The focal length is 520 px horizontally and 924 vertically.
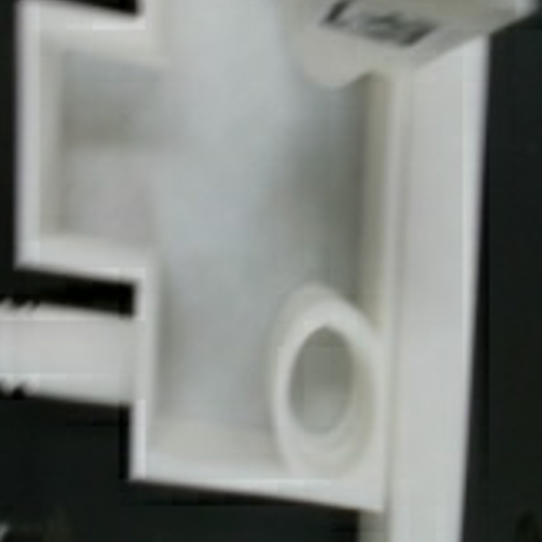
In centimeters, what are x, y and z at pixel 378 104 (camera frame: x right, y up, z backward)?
(3.3, 2.9, -16.0)

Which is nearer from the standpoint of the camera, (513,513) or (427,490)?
(427,490)

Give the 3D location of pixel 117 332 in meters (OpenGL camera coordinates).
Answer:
(-0.045, -0.010, -0.152)

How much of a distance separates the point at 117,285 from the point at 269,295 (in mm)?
49

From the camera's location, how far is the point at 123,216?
0.16 meters

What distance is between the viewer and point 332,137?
0.17m

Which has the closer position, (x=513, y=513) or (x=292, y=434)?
(x=292, y=434)

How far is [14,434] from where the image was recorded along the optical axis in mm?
166

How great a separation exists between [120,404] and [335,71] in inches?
3.57

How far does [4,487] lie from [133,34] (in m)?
0.10

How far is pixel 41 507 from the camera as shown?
16.9cm

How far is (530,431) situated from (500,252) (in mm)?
37

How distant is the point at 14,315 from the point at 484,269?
14.9 cm

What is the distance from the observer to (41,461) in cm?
16.8

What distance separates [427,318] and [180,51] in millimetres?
87

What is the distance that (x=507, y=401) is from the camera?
0.18m

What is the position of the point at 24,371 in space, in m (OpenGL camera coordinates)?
(-0.070, -0.016, -0.148)

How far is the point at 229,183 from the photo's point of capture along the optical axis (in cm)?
16.7

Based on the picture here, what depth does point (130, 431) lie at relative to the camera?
6.72 inches

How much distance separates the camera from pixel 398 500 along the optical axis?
5.98 inches
